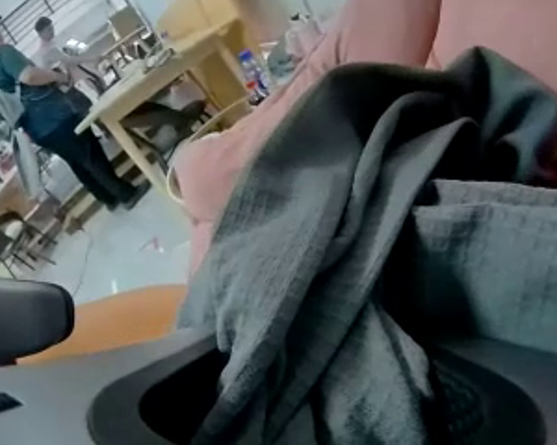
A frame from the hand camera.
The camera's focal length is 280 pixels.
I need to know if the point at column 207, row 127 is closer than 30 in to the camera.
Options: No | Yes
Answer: No
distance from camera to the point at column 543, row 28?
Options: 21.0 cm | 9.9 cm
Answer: 9.9 cm
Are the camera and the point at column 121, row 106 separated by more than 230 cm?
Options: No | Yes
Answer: No
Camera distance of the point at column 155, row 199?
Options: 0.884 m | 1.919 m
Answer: 1.919 m
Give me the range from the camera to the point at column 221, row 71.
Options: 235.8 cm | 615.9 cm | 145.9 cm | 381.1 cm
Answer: 145.9 cm
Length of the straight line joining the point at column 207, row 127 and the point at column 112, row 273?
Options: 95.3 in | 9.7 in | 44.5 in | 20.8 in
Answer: 44.5 in
